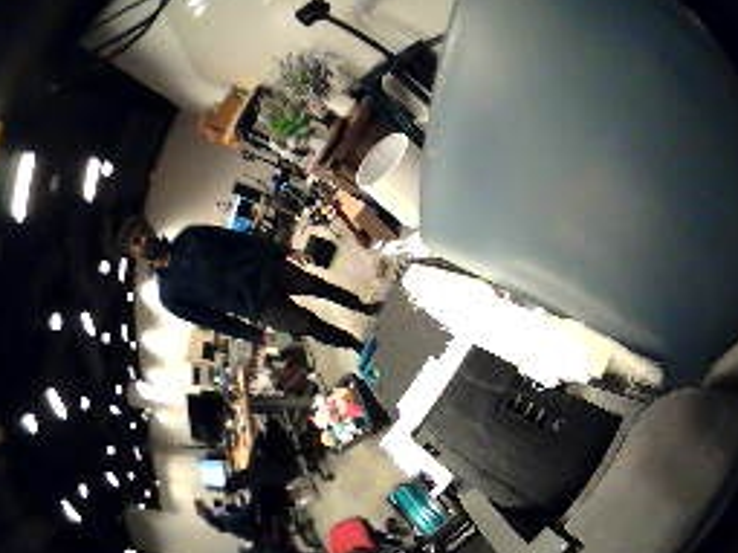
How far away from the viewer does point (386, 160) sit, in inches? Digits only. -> 35.9
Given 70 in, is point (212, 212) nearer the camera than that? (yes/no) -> No.
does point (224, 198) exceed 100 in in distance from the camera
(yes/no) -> Yes.
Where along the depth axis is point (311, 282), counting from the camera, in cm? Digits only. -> 139.6
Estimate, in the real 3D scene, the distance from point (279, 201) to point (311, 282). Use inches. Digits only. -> 133.8
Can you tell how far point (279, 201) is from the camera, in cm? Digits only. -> 410.5
